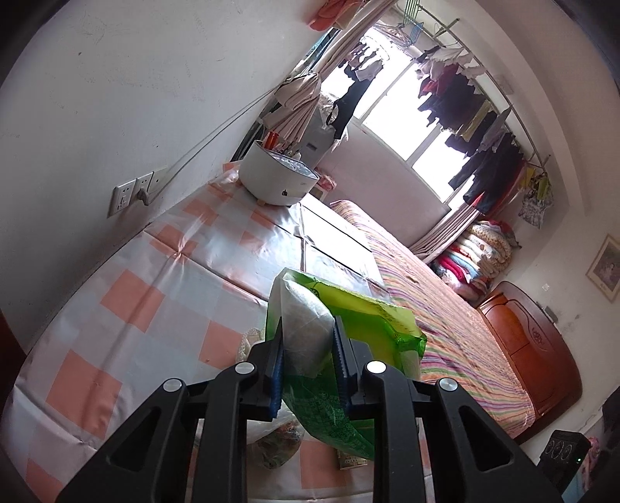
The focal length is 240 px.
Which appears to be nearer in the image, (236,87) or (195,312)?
(195,312)

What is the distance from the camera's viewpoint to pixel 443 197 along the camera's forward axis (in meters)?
2.67

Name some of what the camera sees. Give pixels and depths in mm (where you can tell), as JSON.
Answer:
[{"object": "green plastic tissue wrapper", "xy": [349, 321]}, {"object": "checked tablecloth", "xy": [155, 294], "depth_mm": 210}]

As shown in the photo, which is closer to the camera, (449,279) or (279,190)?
(279,190)

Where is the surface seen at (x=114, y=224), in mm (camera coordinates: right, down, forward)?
(-524, -102, 474)

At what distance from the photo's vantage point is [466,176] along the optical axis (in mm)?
2088

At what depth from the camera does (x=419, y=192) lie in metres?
2.61

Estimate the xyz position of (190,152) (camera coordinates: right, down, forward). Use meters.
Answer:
(-0.438, -0.404, 0.724)

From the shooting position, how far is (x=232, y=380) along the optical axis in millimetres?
69

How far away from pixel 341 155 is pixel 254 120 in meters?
1.33

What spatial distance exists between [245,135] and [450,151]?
239.4cm

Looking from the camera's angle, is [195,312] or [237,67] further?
[237,67]

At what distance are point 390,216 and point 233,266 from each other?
8.947 ft

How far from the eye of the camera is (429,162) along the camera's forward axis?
2.46 meters

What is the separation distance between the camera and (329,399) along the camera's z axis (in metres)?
0.09

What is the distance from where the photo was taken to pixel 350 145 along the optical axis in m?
2.33

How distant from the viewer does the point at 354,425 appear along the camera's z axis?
87mm

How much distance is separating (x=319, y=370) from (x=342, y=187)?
104.71 inches
